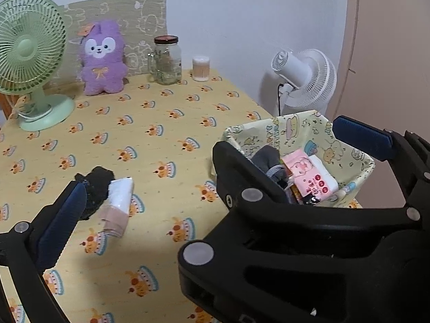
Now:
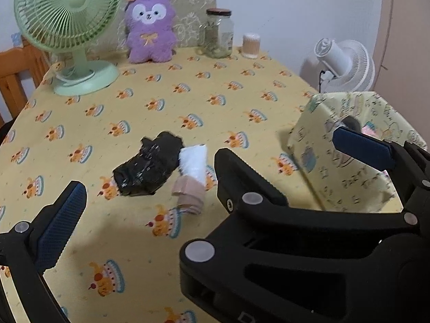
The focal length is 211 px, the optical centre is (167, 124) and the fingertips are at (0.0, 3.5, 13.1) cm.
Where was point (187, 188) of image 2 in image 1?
[108, 215]
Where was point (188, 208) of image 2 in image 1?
[110, 232]
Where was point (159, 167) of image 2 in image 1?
[89, 198]
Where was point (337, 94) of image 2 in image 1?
[261, 121]
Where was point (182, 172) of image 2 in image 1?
[109, 201]
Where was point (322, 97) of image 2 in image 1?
[237, 129]
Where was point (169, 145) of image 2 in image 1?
[100, 178]
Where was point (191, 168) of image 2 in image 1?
[115, 199]
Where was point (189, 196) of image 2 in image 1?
[111, 222]
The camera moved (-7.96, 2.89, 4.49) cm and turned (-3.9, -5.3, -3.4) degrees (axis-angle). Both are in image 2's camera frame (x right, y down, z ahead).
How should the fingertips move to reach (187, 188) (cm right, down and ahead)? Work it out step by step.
Same point in image 1: (108, 215)
Lens distortion: too large to triangulate
Depth: about 21.7 cm
Right of the camera: about 2.1 cm
Down from the camera: about 6.8 cm
From the fingertips = (right, down, depth) - fingertips = (2.1, 6.8, 21.7) - (0.0, 3.5, 13.1) = (2.1, 3.3, 8.6) cm
Between the fingers? no
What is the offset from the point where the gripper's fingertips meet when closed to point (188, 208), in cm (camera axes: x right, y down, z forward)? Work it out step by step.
Same point in image 1: (110, 232)
Lens distortion: too large to triangulate
Depth: about 20.5 cm
Right of the camera: about 2.2 cm
Down from the camera: about 8.7 cm
From the fingertips = (right, down, depth) - fingertips = (2.2, 8.7, 20.5) - (0.0, 3.5, 13.1) = (2.2, 5.2, 7.4) cm
Between the fingers? no
